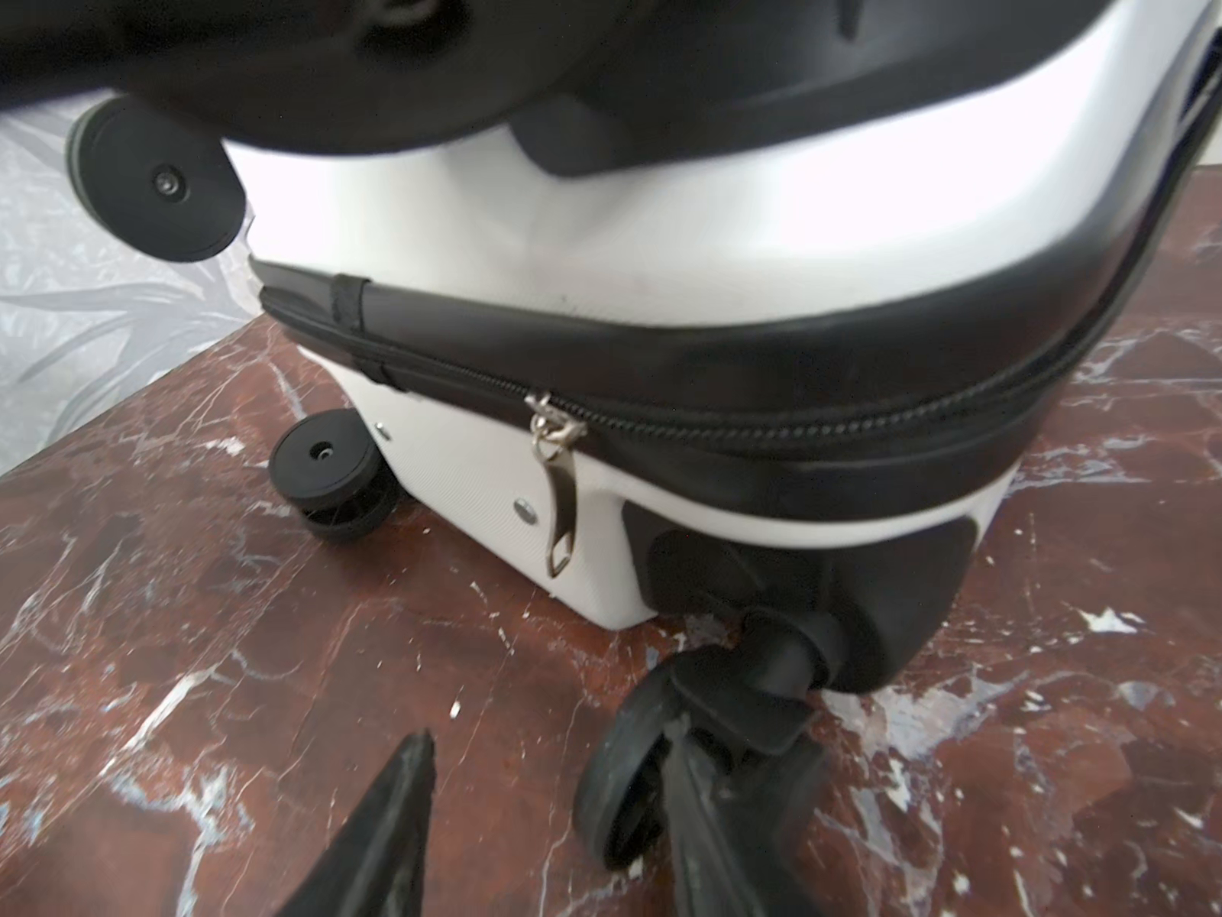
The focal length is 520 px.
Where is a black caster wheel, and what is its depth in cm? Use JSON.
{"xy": [334, 479], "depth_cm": 26.4}
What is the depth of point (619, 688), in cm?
19.3
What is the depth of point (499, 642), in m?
0.219
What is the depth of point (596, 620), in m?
0.199
